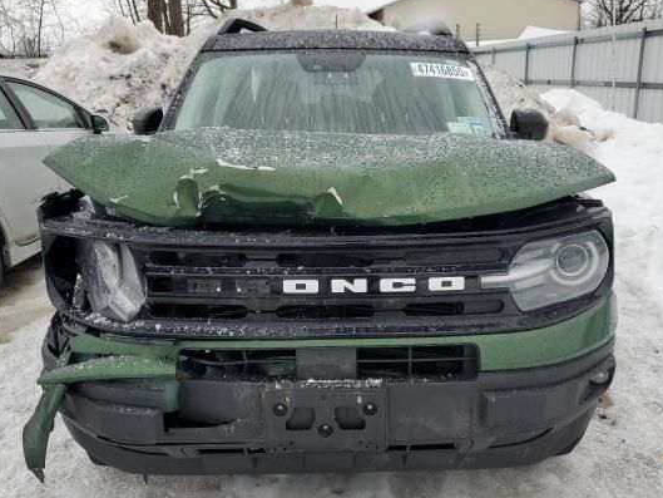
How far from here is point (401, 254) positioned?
1.78 metres

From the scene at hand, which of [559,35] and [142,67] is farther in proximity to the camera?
[559,35]

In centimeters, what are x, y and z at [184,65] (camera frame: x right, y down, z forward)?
(-288, -359, 1170)

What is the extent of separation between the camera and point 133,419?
70.9 inches

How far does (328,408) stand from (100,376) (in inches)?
27.3

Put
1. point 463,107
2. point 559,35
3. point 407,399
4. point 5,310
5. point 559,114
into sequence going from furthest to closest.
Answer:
point 559,35, point 559,114, point 5,310, point 463,107, point 407,399

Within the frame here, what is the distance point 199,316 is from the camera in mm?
1834

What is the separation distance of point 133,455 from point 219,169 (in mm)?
983

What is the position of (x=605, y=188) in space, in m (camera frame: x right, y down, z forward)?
(3.56, -0.78, 7.70)

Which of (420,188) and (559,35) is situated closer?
(420,188)

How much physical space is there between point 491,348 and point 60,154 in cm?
162

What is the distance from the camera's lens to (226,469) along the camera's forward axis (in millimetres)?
1931

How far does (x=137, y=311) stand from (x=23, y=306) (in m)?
3.26

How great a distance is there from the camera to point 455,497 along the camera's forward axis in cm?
231

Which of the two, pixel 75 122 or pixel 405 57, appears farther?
pixel 75 122

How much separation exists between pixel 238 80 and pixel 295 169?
1.69 m

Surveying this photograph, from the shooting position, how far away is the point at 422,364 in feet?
6.00

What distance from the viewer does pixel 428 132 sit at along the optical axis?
2999 mm

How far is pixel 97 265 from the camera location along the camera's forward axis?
1971mm

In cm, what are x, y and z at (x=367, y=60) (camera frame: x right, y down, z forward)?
(21, -107, 339)

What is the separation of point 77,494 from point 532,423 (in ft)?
5.86

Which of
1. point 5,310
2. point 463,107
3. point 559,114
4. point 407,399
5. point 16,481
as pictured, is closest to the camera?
point 407,399

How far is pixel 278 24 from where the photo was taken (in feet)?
45.8
